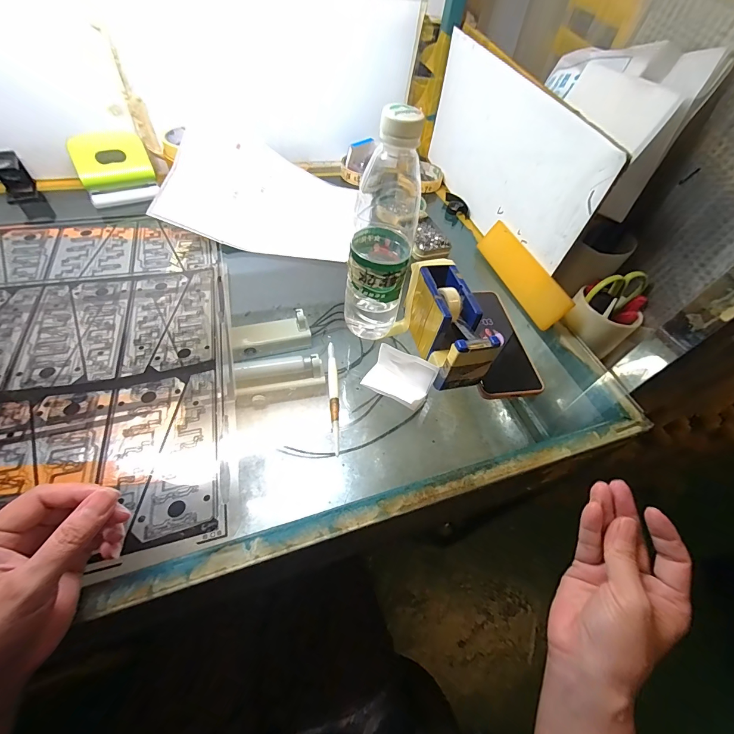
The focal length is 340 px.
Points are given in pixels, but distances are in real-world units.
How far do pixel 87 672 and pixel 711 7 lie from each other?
37.75 inches

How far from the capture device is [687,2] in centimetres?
39.2

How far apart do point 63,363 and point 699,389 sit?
0.734 meters

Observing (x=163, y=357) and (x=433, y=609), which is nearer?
(x=163, y=357)

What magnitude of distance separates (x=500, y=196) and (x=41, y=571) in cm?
64.1

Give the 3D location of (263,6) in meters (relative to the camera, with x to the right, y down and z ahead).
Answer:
(-0.181, -0.627, 0.595)

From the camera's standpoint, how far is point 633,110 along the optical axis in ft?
1.276

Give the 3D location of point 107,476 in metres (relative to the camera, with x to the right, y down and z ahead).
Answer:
(-0.225, 0.095, 0.296)

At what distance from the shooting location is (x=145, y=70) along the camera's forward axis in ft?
1.627

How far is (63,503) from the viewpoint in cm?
22.5

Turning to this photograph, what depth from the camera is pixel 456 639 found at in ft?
2.989

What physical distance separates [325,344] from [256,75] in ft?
1.582

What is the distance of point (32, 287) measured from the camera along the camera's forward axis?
0.419 meters

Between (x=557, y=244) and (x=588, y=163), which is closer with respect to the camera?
(x=588, y=163)

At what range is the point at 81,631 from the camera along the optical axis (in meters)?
0.360

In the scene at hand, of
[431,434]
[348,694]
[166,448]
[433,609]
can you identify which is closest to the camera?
[166,448]

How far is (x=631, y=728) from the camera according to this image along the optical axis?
22.3 cm

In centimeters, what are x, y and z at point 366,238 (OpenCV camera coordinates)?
(0.0, -14.0, 37.2)

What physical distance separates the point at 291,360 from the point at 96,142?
1.361 ft

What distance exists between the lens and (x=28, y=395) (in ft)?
1.106

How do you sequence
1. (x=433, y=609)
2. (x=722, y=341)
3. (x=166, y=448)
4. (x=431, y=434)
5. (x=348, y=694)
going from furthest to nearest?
(x=433, y=609), (x=431, y=434), (x=348, y=694), (x=722, y=341), (x=166, y=448)

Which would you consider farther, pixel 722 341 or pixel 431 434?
pixel 431 434

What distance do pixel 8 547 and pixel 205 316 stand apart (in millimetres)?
266
